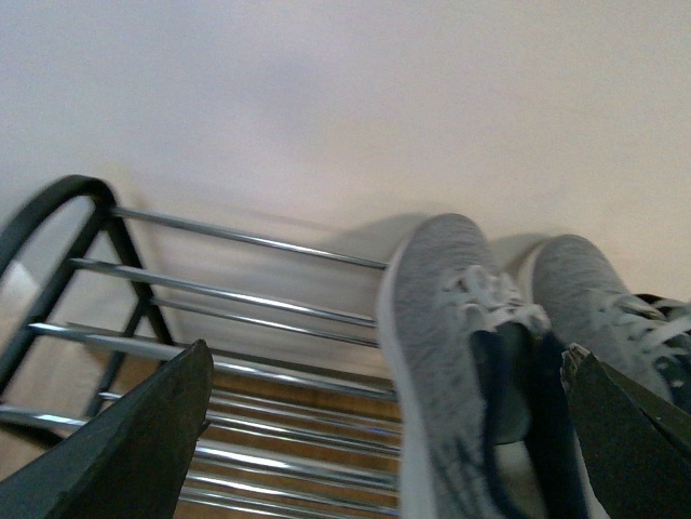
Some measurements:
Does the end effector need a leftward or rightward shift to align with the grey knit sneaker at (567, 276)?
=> right
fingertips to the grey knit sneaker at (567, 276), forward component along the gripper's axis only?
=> approx. 20.2 cm
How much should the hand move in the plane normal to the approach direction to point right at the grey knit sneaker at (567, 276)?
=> right by 16.2 cm, then down by 10.2 cm
